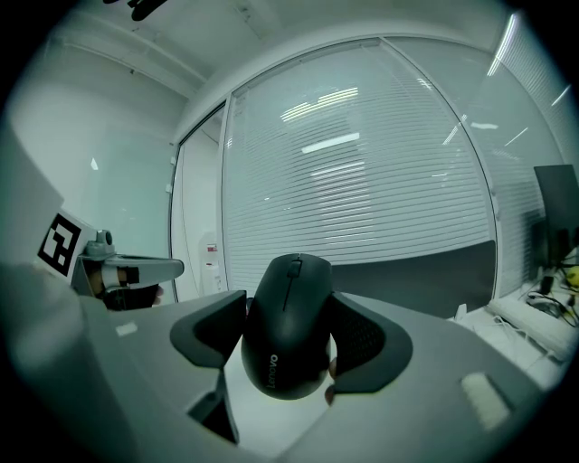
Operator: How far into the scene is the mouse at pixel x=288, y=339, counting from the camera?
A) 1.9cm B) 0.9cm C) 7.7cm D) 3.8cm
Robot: C)
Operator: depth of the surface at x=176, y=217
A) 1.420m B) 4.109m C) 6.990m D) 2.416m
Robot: A)
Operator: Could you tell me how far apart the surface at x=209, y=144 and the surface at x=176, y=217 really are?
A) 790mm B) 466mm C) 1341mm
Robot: C)
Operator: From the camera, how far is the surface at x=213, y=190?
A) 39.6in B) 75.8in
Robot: B)
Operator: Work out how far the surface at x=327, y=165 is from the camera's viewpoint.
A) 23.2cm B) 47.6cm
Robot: B)
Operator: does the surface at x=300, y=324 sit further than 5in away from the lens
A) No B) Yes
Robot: A)
